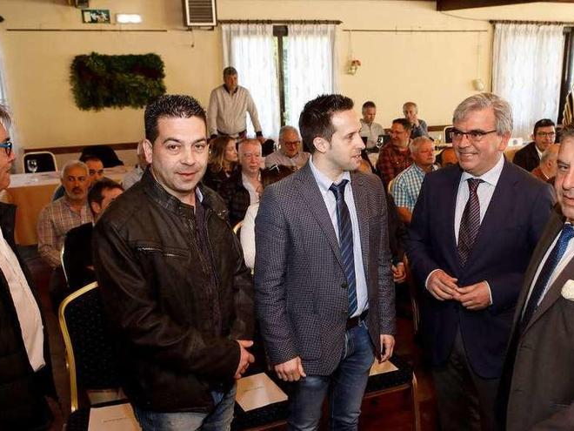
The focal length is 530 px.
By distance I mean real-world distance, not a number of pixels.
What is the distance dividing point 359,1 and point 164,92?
3858mm

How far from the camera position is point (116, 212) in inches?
60.9

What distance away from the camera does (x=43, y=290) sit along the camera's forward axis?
5234 mm

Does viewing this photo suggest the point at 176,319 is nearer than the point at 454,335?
Yes

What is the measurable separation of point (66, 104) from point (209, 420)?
7.64 metres

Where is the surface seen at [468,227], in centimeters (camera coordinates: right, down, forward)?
(74, 5, 216)

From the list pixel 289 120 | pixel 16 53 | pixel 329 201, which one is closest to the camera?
pixel 329 201

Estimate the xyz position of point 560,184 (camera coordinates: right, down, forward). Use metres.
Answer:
(0.78, -0.09, 1.51)

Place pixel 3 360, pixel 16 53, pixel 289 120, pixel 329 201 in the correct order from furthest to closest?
pixel 289 120 → pixel 16 53 → pixel 329 201 → pixel 3 360

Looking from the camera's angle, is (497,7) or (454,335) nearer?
(454,335)

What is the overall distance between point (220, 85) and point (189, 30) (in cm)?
102

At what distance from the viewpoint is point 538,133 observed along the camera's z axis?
224 inches

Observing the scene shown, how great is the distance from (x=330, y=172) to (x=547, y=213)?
87cm

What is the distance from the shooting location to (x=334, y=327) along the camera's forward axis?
77.6 inches

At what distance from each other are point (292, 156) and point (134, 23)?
4057 millimetres

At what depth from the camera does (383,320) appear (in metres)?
2.18

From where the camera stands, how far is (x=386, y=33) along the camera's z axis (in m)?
9.87

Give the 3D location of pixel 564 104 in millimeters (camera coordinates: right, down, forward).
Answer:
(5947, -2364, 11410)

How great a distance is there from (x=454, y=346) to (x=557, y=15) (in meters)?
11.1

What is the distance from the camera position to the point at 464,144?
6.85ft

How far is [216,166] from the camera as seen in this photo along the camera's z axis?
511cm

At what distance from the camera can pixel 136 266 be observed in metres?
1.53
